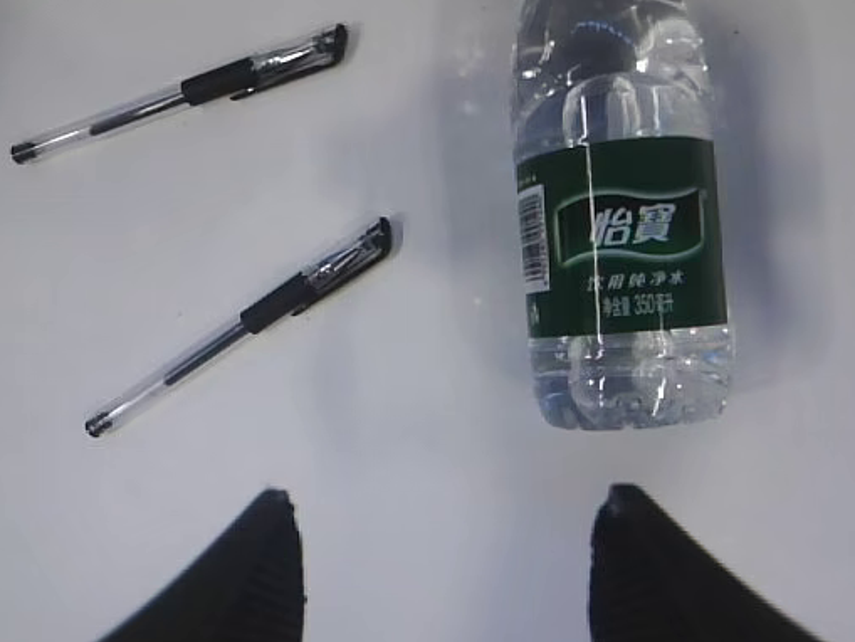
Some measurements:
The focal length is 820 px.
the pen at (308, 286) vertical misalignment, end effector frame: 3.6 cm down
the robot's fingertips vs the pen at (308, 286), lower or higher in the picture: lower
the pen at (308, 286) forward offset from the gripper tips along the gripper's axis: 18.9 cm
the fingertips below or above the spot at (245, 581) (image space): above
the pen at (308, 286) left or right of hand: left
